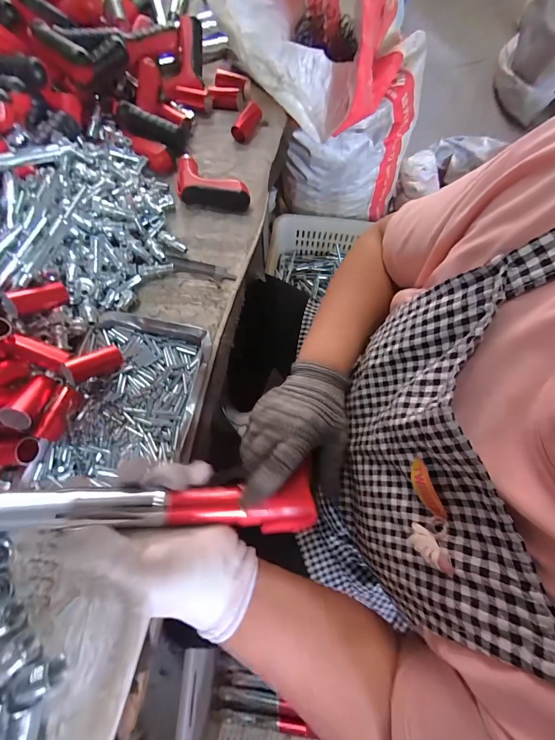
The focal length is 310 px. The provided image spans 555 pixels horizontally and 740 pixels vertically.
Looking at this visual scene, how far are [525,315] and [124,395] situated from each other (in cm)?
41.0

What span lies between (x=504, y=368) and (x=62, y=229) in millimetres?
496

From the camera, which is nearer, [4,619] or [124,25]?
[4,619]

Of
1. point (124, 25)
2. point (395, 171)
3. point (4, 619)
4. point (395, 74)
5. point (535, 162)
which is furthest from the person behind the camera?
point (395, 171)

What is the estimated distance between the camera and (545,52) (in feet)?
4.253

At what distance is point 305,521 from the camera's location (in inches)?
10.68

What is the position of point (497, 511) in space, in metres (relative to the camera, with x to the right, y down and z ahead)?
(0.121, 0.078, 0.170)

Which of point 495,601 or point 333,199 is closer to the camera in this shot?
point 495,601

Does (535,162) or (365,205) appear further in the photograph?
(365,205)

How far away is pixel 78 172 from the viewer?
1.470ft

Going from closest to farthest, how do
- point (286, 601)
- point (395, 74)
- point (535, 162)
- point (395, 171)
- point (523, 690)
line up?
point (523, 690) < point (535, 162) < point (286, 601) < point (395, 74) < point (395, 171)

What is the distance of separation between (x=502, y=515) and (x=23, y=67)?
772mm

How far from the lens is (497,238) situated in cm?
20.0

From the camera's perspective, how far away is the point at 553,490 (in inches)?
6.07

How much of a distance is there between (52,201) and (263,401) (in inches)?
15.81

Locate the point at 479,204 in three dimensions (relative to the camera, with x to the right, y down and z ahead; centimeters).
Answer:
(14.4, -11.7, 21.9)

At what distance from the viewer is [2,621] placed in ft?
1.050

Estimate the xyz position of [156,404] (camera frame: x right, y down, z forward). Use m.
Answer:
(-0.155, 0.044, 0.394)

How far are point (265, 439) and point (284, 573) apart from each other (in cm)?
11.9

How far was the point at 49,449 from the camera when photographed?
36.7cm

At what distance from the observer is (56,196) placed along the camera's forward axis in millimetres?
416

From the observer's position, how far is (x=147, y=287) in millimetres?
468

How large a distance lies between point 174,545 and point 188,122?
2.181ft
